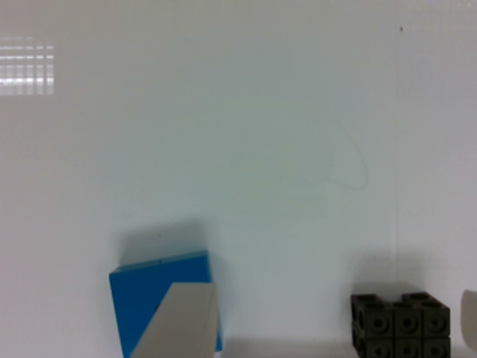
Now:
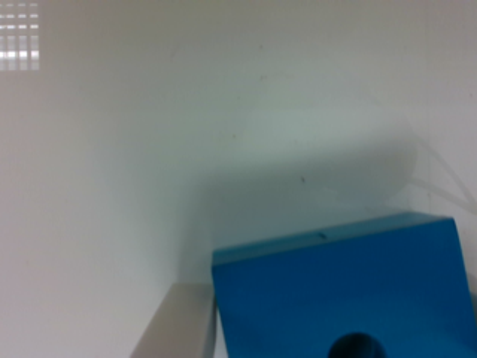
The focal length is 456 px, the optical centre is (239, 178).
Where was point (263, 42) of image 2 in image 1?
[250, 73]
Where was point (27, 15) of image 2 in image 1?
[44, 47]
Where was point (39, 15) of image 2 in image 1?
[54, 47]
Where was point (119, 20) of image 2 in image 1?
[124, 52]
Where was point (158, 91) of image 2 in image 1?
[157, 115]
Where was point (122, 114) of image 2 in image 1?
[125, 134]
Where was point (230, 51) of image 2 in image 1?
[220, 81]
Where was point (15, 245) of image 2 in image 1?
[29, 247]
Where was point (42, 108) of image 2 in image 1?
[55, 128]
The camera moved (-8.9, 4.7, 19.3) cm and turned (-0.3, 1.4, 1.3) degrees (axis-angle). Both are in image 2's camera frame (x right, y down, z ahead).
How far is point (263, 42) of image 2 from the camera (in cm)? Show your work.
In image 1: (250, 73)
Lens distortion: small
With the camera's turn undone = (250, 73) rotated by (0.3, -1.4, -1.3) degrees = (236, 70)
Parallax in y = 70 − 42 = 28 px
Pixels from centre = 70 − 178 = -108 px
Depth = (focal length × move down − pixels from centre × move ahead) / parallax = (456 × 4.7 − (-108) × 19.3) / 28 = (2143.2 − (-2084.4)) / 28 = 4227.6 / 28 = 151.0 cm
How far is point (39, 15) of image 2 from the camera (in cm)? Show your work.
In image 1: (54, 47)
Lens distortion: small
With the camera's turn undone = (54, 47) rotated by (0.3, -1.4, -1.3) degrees = (38, 47)
Parallax in y = 47 − 15 = 32 px
Pixels from centre = 47 − 178 = -131 px
Depth = (focal length × move down − pixels from centre × move ahead) / parallax = (456 × 4.7 − (-131) × 19.3) / 32 = (2143.2 − (-2528.3)) / 32 = 4671.5 / 32 = 146.0 cm
